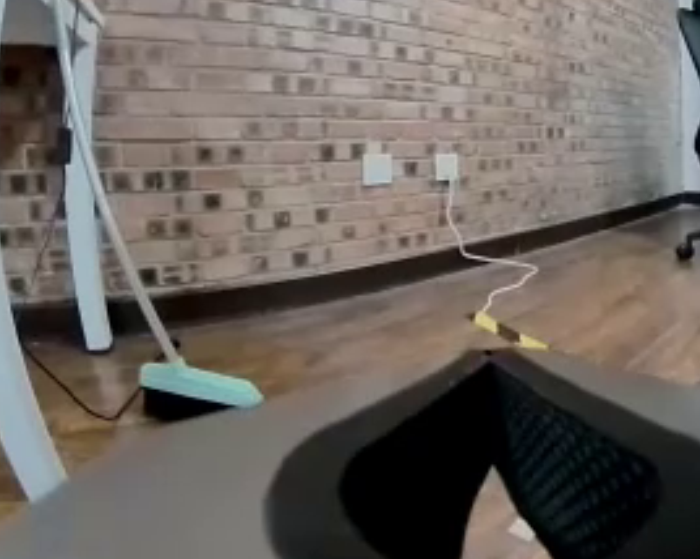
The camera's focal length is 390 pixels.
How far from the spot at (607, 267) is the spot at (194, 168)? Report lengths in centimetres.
approx. 131.5 centimetres
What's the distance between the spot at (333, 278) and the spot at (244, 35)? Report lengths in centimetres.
approx. 70.2 centimetres
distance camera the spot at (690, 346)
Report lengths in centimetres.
approx. 68.4 centimetres
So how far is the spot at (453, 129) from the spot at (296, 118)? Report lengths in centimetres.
approx. 51.6 centimetres
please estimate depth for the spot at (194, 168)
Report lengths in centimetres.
approx. 97.1 centimetres
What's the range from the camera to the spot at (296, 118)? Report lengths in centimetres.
approx. 101.5 centimetres
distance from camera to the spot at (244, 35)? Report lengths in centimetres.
approx. 89.6 centimetres
